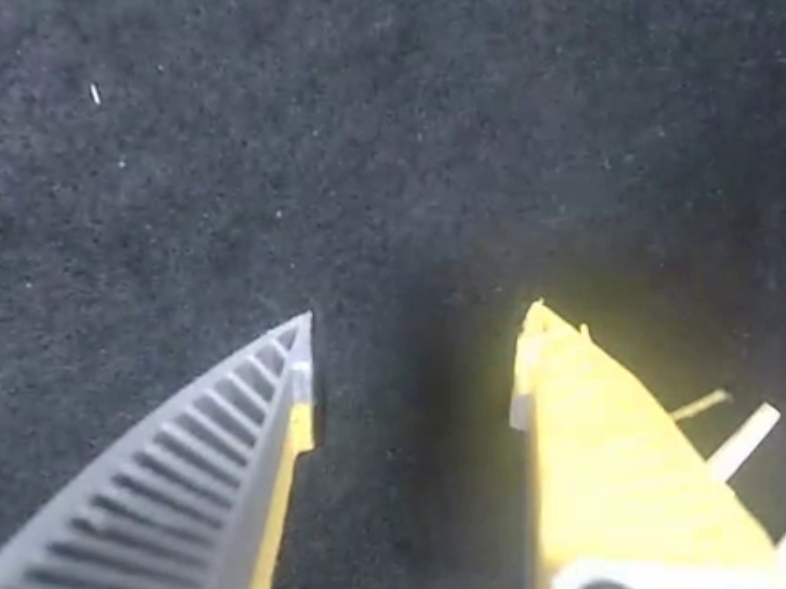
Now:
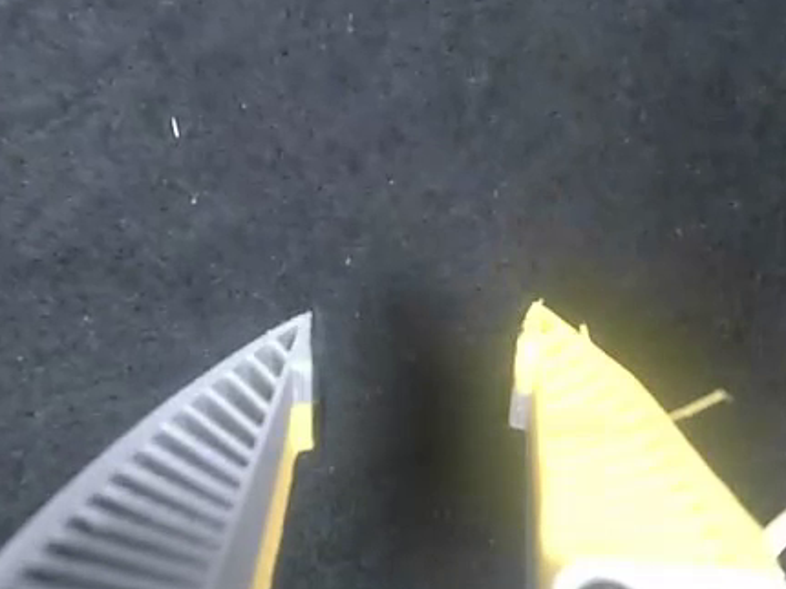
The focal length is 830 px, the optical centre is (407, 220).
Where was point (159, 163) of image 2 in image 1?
[85, 129]
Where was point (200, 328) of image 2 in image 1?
[140, 288]
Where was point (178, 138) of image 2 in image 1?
[99, 102]
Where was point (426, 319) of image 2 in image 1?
[362, 266]
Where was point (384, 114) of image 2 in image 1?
[301, 66]
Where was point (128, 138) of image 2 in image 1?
[51, 106]
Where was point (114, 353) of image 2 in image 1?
[60, 317]
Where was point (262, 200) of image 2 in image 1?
[188, 159]
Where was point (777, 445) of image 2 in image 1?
[722, 369]
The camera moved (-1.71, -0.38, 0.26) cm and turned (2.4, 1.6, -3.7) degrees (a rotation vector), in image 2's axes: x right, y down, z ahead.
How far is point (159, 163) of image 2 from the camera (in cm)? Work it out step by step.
Same point in image 1: (85, 129)
Lens distortion: small
Corrected for the turn = (85, 129) rotated by (-2.4, -1.6, 3.7) degrees = (65, 142)
Disparity in x = 65 − 159 = -94 px
Pixels from centre = 65 − 407 = -342 px
Depth = (focal length × move right − pixels from centre × move ahead) / disparity = (830 × (-1.71) − (-342) × 0.26) / (-94) = (-1419.3 − (-88.92)) / (-94) = -1330.38 / (-94) = 14.2 cm
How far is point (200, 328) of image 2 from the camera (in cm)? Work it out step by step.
Same point in image 1: (140, 288)
Lens distortion: small
Corrected for the turn = (140, 288) rotated by (-2.4, -1.6, 3.7) degrees = (108, 306)
Disparity in x = 108 − 200 = -92 px
Pixels from centre = 108 − 407 = -299 px
Depth = (focal length × move right − pixels from centre × move ahead) / disparity = (830 × (-1.71) − (-299) × 0.26) / (-92) = (-1419.3 − (-77.74)) / (-92) = -1341.56 / (-92) = 14.6 cm
